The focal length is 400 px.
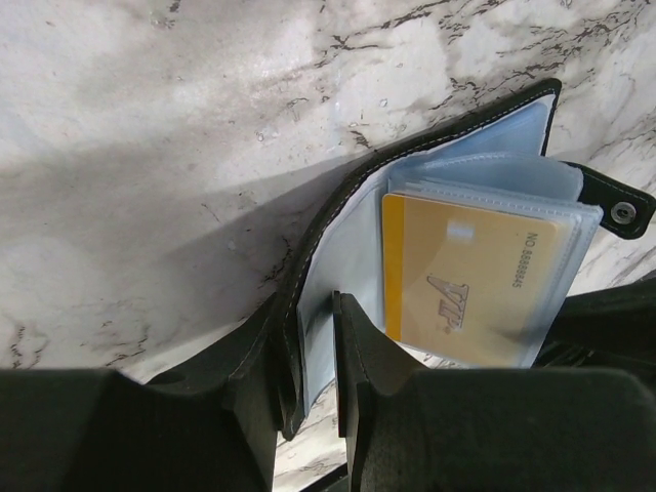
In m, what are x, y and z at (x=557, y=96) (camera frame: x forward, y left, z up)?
(0.161, -0.091, 0.062)

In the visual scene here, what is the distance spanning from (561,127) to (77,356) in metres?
0.211

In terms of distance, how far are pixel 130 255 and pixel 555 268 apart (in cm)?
13.0

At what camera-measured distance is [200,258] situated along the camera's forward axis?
0.403ft

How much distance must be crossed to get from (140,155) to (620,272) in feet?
1.357

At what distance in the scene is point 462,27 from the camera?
0.123m

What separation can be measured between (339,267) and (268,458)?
65 mm

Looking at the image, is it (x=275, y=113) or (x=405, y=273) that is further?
(x=405, y=273)

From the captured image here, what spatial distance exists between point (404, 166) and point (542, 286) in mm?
62

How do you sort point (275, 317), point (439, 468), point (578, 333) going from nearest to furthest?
1. point (439, 468)
2. point (275, 317)
3. point (578, 333)

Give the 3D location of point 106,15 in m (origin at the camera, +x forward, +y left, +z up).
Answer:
(0.079, 0.045, 0.047)

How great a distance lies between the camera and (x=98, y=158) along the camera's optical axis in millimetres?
92

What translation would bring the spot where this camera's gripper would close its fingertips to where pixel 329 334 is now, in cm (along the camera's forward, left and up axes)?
(1.3, -0.6, -1.5)

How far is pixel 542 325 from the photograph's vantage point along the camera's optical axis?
14.7cm

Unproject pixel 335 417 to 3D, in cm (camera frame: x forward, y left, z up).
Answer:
(23.4, -0.2, -9.8)

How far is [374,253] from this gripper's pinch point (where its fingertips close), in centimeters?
3.0

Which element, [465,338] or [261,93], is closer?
[261,93]

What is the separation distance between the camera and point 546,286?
0.443 ft

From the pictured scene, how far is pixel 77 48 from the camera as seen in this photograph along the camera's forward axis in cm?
7.9

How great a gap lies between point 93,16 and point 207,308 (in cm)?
8.7

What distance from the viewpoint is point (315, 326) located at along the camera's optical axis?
0.491 feet

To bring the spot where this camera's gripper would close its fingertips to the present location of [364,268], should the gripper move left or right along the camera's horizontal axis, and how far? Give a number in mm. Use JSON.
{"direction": "right", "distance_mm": 19}

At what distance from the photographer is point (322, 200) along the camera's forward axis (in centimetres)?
13.4

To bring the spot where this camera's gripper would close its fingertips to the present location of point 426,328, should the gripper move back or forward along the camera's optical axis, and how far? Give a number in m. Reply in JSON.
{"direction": "forward", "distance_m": 0.025}

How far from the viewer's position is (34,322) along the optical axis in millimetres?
107

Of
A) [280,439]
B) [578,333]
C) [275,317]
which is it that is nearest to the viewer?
[275,317]

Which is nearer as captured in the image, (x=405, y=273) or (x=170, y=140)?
(x=170, y=140)
